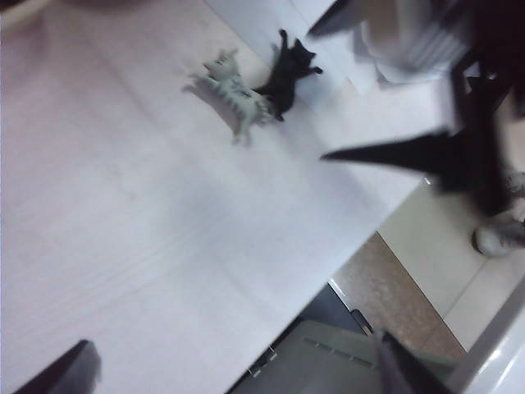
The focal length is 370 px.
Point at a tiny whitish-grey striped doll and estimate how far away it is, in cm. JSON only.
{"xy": [250, 106], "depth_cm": 26.2}
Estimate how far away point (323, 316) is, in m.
0.946
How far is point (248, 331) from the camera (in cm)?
25.7
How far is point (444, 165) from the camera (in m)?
0.172
